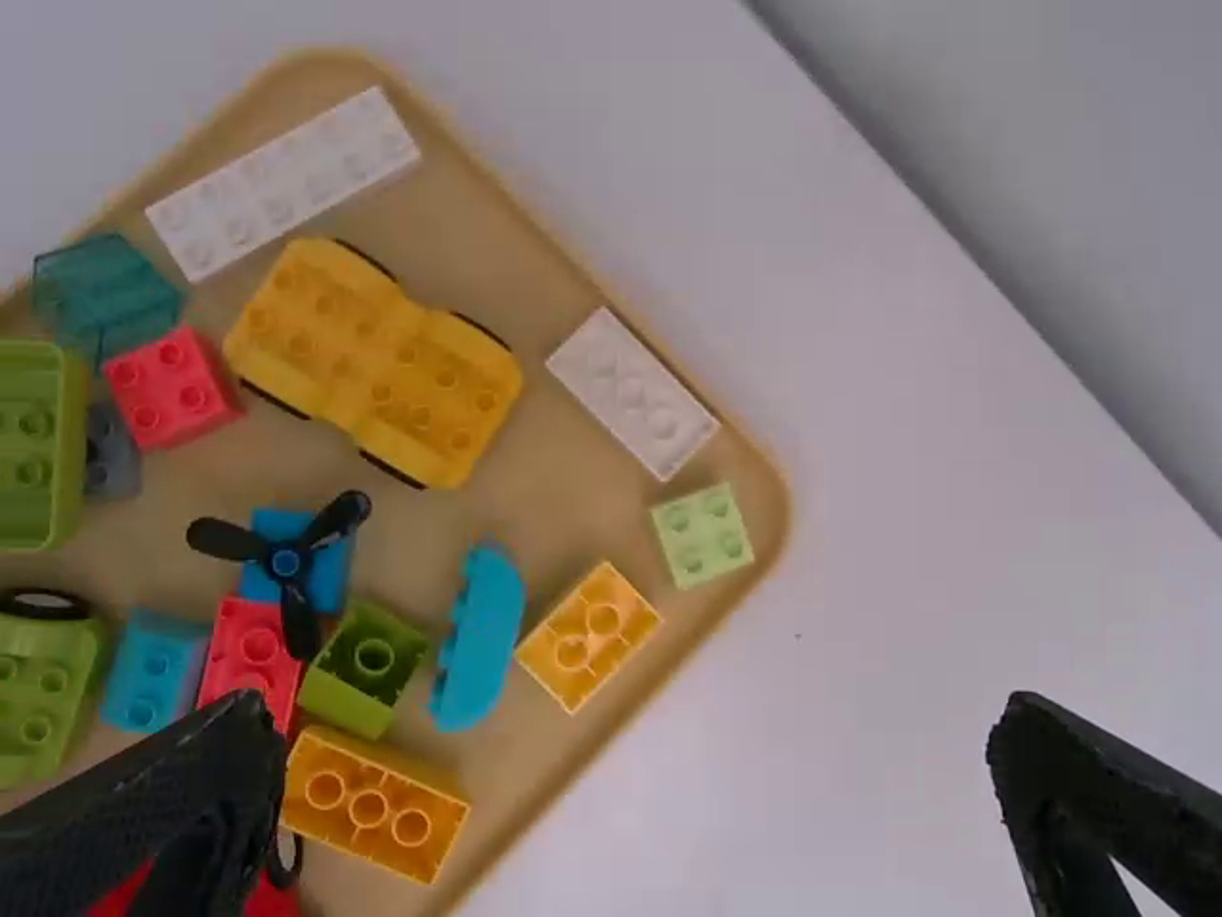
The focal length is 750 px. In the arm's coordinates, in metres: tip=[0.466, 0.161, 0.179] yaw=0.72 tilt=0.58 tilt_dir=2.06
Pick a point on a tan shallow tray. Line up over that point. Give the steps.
Tan shallow tray: at (556, 469)
Spot straight below the gripper: (558, 614)
Offset right in the image ~ 0.001 m
Offset up in the image ~ 0.055 m
Image right, in the arm's axes = (cos(yaw), sin(yaw)) = (cos(0.72), sin(0.72)) = (0.752, 0.659)
Image up, in the arm's axes = (-sin(yaw), cos(yaw)) = (-0.659, 0.752)
Move = offset right * image right + offset up * image up = 0.001 * (0.752, 0.659) + 0.055 * (-0.659, 0.752) = (-0.035, 0.042) m
Goal = tip + move = (0.466, 0.161) + (-0.035, 0.042) = (0.431, 0.203) m
Length of the move = sqrt((-0.035)**2 + 0.042**2) = 0.055 m
Lined up before the move (within 0.02 m)? 0.055 >= 0.02, so no
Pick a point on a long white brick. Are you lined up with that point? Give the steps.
Long white brick: at (283, 184)
Spot straight below the gripper: (558, 614)
Offset right in the image ~ -0.102 m
Offset up in the image ~ 0.158 m
Image right, in the arm's axes = (cos(yaw), sin(yaw)) = (cos(0.72), sin(0.72)) = (0.752, 0.659)
Image up, in the arm's axes = (-sin(yaw), cos(yaw)) = (-0.659, 0.752)
Move = offset right * image right + offset up * image up = -0.102 * (0.752, 0.659) + 0.158 * (-0.659, 0.752) = (-0.181, 0.052) m
Goal = tip + move = (0.466, 0.161) + (-0.181, 0.052) = (0.285, 0.213) m
Length of the move = sqrt((-0.181)**2 + 0.052**2) = 0.188 m
Lined up (within 0.02 m)? 0.188 >= 0.02, so no
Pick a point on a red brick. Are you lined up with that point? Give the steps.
Red brick: at (172, 384)
Spot straight below the gripper: (558, 614)
Offset right in the image ~ -0.134 m
Offset up in the image ~ 0.081 m
Image right, in the arm's axes = (cos(yaw), sin(yaw)) = (cos(0.72), sin(0.72)) = (0.752, 0.659)
Image up, in the arm's axes = (-sin(yaw), cos(yaw)) = (-0.659, 0.752)
Move = offset right * image right + offset up * image up = -0.134 * (0.752, 0.659) + 0.081 * (-0.659, 0.752) = (-0.154, -0.027) m
Goal = tip + move = (0.466, 0.161) + (-0.154, -0.027) = (0.312, 0.134) m
Length of the move = sqrt((-0.154)**2 + (-0.027)**2) = 0.156 m
Lined up (within 0.02 m)? 0.156 >= 0.02, so no
